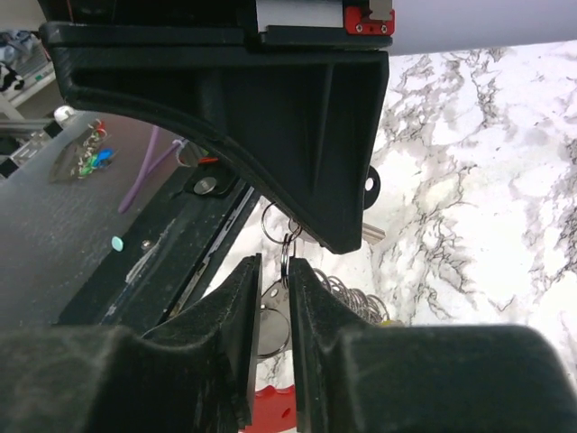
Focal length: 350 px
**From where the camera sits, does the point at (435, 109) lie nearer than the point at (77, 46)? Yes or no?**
no

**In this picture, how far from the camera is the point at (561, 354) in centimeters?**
22.8 centimetres

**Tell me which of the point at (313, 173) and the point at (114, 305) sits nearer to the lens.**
the point at (313, 173)

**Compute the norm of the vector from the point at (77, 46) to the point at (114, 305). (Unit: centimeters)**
34.0 centimetres

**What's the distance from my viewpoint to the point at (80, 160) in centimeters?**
60.4 centimetres

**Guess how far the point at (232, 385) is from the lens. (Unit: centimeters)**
7.3 centimetres

